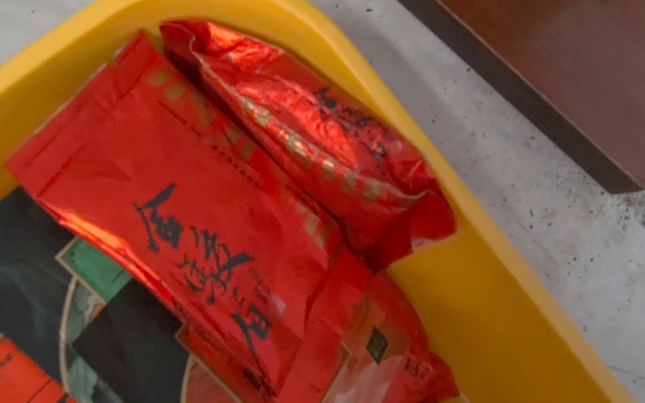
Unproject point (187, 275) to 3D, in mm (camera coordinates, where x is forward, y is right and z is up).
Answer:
(107, -35, -18)

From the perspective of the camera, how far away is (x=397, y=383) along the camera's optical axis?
165 millimetres

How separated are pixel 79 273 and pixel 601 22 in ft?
0.786

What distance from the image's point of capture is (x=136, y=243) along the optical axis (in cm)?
10.1

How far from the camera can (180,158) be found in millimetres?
113

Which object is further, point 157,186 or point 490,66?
point 490,66

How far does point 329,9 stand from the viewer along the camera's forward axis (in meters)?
0.199

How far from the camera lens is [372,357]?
0.519 ft

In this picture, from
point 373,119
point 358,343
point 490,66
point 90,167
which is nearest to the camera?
point 90,167

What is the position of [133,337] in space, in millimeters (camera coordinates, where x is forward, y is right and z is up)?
(115, -53, -36)

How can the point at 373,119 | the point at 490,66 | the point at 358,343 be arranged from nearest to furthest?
the point at 373,119 < the point at 358,343 < the point at 490,66

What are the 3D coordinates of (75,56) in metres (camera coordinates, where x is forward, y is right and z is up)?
(0.106, -0.066, 0.036)

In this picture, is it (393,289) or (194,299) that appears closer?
(194,299)

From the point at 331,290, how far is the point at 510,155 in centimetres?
12.3

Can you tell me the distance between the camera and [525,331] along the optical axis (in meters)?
0.147

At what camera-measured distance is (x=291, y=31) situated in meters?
0.127

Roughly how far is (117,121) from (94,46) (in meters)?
0.021

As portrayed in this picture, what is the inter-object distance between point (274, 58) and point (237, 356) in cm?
7.9

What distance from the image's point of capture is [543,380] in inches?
6.17

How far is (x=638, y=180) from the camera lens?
0.720ft

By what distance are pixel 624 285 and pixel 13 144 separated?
261 mm

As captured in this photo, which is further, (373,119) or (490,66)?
(490,66)

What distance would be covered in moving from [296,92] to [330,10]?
3.72 inches
